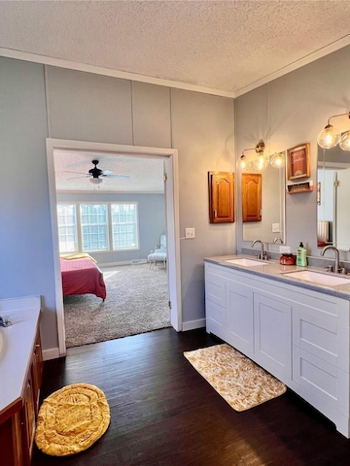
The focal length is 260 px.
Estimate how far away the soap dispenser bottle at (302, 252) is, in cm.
244.9
